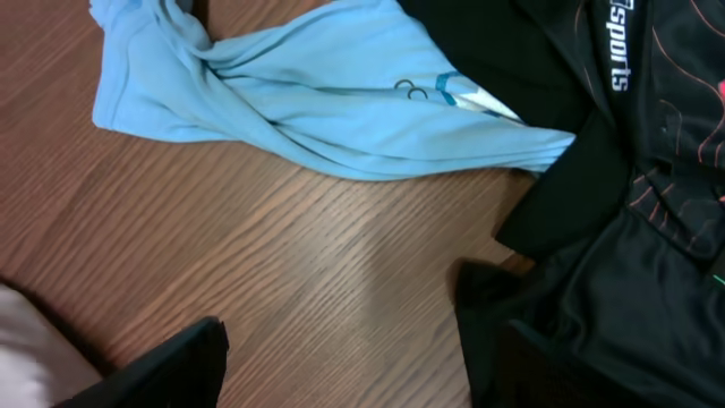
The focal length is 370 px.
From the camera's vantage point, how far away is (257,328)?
0.294m

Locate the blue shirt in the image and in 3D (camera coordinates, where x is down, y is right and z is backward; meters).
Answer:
(330,103), at (-0.074, -0.022, -0.275)

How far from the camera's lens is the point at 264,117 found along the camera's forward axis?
279mm

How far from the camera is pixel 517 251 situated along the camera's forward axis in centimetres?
27.3

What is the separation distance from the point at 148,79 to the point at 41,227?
0.532 ft

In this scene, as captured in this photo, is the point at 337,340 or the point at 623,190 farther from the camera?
the point at 337,340

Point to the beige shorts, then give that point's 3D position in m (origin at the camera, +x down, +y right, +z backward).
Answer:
(28,351), at (0.125, -0.277, -0.305)

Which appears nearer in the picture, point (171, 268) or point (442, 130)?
point (442, 130)

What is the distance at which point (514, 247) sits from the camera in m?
0.273

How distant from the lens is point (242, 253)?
0.296 meters

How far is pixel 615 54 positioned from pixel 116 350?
0.427 m

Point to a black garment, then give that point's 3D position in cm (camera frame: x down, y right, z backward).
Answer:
[612,228], at (1.7, 16.8, -24.1)

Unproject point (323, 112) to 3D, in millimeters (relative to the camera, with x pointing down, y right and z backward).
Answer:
(-67, -27, -275)

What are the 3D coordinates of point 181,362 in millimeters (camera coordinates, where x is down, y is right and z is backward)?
(32, -35, -73)

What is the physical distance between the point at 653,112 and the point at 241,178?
0.285 meters

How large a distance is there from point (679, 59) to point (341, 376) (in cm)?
30.9

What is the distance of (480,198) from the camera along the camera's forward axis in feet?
0.917

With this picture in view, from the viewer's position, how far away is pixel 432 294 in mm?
281

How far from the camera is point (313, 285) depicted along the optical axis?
290 millimetres

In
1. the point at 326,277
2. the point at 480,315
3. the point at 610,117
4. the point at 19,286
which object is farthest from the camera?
the point at 19,286
